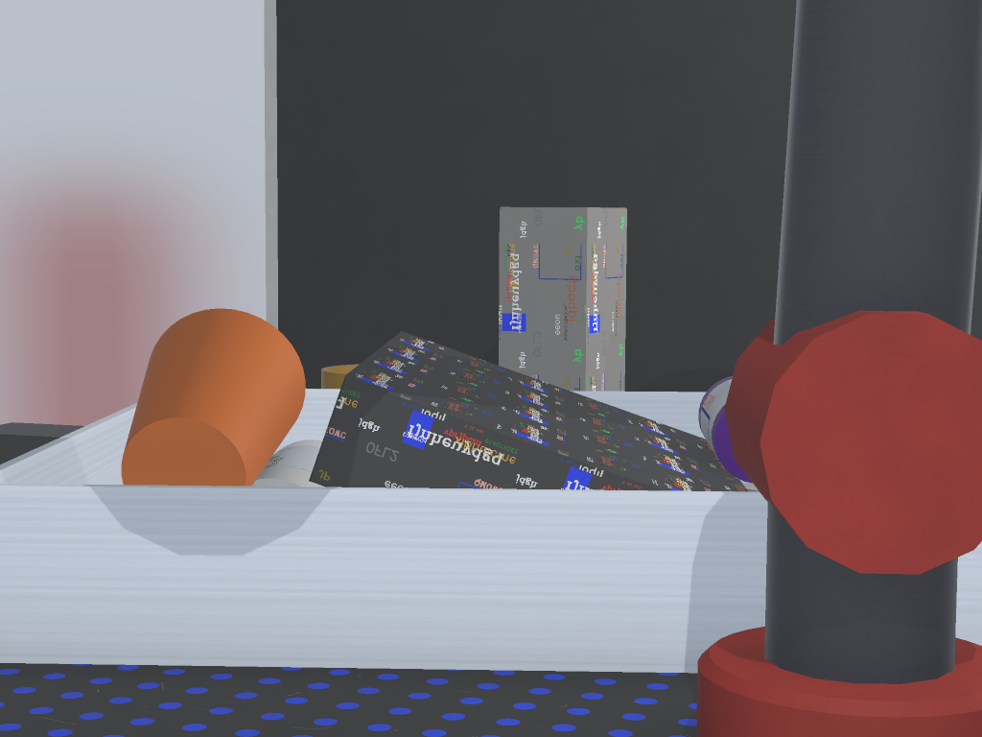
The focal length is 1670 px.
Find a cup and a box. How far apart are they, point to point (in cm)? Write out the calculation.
Cup: at (214, 402), depth ~ 74.0 cm
Box: at (564, 296), depth ~ 119.2 cm
Gap across the image ~ 18.7 cm
Depth gap = 119.2 - 74.0 = 45.2 cm
Total distance = sqrt(gap across the image**2 + depth gap**2) = sqrt(18.7**2 + 45.2**2) = 48.9 cm
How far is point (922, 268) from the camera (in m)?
0.54
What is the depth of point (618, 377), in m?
1.25
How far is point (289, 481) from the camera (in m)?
0.79
